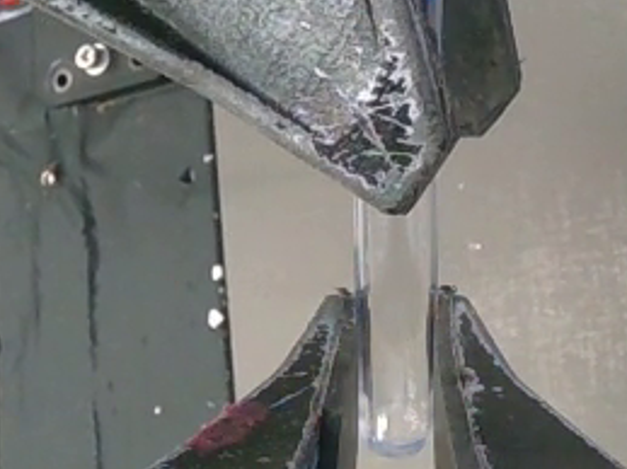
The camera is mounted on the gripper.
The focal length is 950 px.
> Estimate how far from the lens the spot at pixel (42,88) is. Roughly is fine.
approx. 16 inches
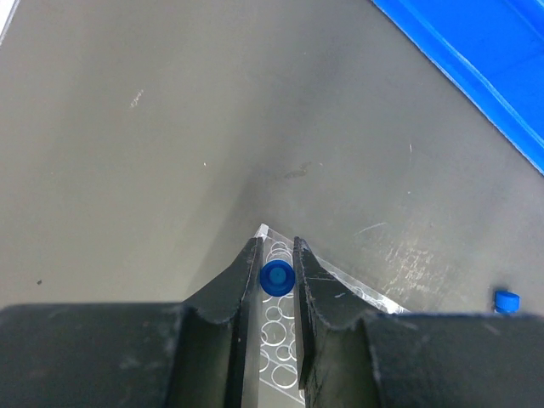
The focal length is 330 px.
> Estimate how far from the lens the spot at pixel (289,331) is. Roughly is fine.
approx. 9 inches
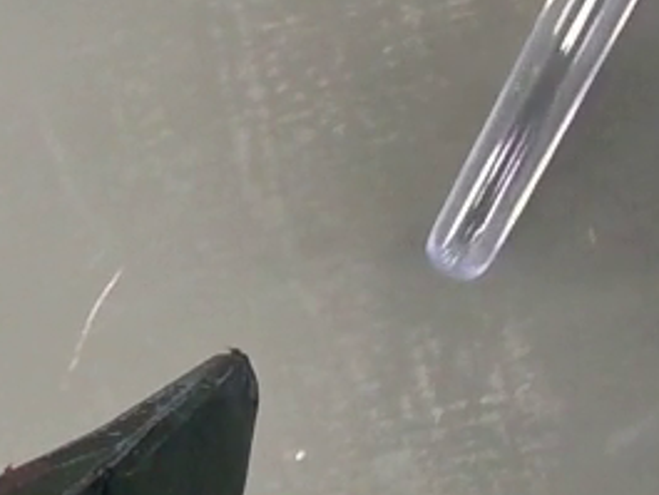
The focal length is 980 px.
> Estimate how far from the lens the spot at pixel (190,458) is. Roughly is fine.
approx. 5 inches
